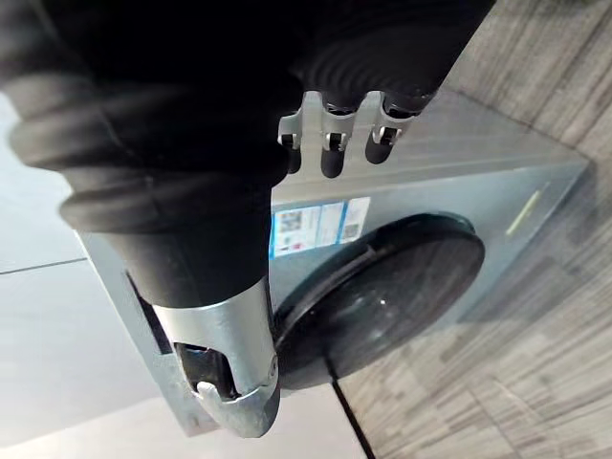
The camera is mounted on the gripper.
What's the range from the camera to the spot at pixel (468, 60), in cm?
66.8 cm

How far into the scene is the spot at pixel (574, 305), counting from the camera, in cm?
58.2 cm

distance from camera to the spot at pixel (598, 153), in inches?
19.7 in

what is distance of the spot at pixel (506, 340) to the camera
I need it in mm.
730 mm

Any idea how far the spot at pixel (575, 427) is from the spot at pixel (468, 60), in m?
0.857 m

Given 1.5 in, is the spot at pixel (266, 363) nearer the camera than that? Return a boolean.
False

